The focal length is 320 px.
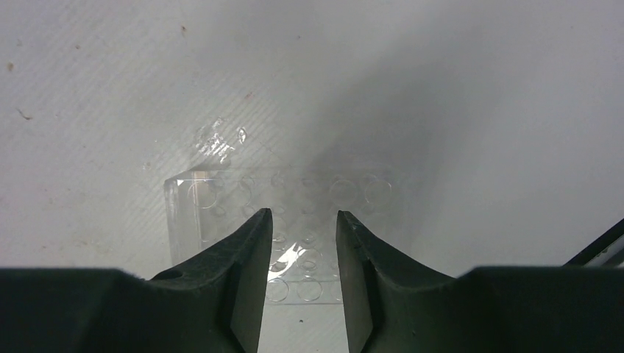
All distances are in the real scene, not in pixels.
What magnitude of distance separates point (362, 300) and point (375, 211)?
0.433ft

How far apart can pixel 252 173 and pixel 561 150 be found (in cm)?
20.0

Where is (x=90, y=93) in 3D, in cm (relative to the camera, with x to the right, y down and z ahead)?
(-13.4, -5.1, 19.3)

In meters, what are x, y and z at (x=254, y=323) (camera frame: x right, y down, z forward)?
(-0.018, 0.050, 0.107)

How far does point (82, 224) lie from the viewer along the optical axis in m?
0.207

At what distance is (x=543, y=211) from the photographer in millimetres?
213

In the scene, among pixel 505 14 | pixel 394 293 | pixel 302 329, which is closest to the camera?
pixel 394 293

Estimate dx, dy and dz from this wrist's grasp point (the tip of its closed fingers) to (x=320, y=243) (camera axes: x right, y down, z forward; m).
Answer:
(0.010, 0.026, 0.064)

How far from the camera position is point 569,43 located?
0.636 ft

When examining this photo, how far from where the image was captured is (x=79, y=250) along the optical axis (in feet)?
0.690

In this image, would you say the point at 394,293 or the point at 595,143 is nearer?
the point at 394,293

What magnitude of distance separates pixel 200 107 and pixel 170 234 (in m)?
0.086

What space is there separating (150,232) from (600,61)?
0.306 meters

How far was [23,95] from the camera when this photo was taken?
0.193 meters

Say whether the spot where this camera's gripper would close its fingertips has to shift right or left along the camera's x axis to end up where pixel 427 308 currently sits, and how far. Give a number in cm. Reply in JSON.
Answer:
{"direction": "right", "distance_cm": 2.0}

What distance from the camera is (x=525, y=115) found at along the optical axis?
0.201 m

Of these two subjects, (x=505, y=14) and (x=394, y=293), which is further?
(x=505, y=14)

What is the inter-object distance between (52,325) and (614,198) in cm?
29.3

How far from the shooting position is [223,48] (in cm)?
19.0

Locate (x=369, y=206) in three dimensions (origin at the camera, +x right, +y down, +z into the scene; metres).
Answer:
(0.039, 0.020, 0.209)

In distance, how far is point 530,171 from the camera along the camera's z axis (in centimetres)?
20.8

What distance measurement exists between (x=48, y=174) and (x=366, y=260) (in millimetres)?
217

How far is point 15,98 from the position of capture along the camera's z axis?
0.193m

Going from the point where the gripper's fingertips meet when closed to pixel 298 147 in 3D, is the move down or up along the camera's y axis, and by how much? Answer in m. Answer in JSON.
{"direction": "up", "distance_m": 0.036}

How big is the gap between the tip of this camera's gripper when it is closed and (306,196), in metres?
0.058

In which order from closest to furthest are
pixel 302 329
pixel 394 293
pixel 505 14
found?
pixel 394 293 → pixel 505 14 → pixel 302 329
